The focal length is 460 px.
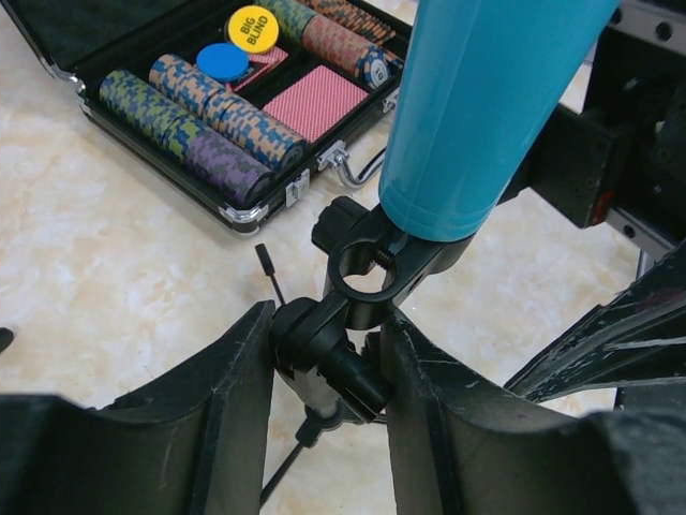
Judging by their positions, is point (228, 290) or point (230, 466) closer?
point (230, 466)

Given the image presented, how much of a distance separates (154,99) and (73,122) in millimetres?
102

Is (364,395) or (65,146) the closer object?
(364,395)

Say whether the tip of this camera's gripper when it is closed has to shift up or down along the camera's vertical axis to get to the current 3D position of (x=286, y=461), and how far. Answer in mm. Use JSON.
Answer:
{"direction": "down", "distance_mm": 113}

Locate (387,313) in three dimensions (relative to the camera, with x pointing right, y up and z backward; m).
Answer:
(0.012, -0.015, -0.123)

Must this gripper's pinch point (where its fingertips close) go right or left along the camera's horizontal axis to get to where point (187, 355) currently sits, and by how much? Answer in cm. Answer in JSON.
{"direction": "left", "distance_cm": 10.6}

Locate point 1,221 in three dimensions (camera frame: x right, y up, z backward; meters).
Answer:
(-0.276, 0.029, -0.361)

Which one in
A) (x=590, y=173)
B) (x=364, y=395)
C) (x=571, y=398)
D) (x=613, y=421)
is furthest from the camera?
(x=571, y=398)

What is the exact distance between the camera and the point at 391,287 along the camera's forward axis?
0.118m

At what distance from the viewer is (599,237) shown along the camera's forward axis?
1.381ft

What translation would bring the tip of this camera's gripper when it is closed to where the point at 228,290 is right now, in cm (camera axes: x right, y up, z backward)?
(-8.2, -0.6, -20.5)

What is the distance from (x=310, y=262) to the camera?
37.5cm

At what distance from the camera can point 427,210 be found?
116mm

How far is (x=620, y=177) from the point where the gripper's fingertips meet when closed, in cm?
13.8

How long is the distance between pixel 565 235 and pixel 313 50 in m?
0.300

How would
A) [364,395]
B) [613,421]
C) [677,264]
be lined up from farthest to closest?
[677,264], [364,395], [613,421]

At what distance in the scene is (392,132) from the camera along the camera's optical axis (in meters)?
0.111

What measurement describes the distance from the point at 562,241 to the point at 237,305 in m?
0.285

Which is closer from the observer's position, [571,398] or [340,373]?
[340,373]

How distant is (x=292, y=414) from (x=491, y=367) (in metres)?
0.151

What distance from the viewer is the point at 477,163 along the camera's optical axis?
102mm

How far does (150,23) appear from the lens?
0.439 metres

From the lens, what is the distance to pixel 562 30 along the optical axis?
8.0 centimetres

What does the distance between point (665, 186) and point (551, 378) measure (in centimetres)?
8.9

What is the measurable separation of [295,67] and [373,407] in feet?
1.436

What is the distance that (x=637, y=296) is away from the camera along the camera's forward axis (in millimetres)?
140

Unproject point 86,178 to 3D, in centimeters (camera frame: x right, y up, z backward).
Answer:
(-22.2, 6.8, -39.1)
